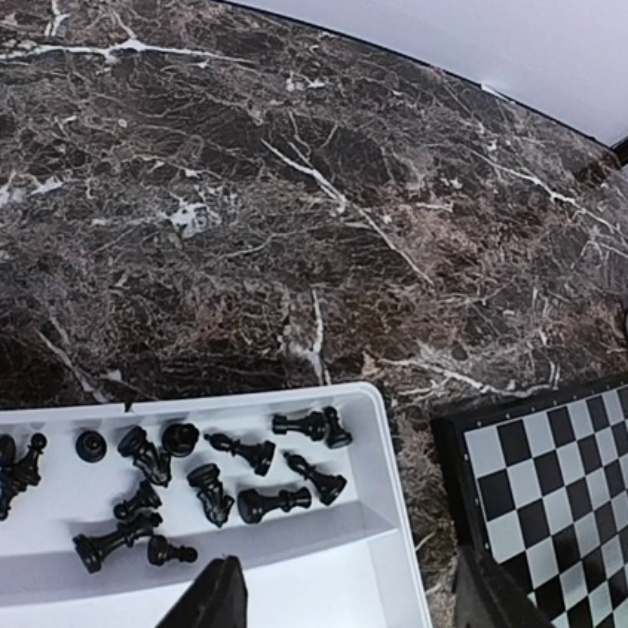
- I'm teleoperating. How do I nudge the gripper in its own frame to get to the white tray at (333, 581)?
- left 0.3 in, then down 6.3 in, then forward 4.5 in
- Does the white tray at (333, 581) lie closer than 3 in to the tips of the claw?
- no
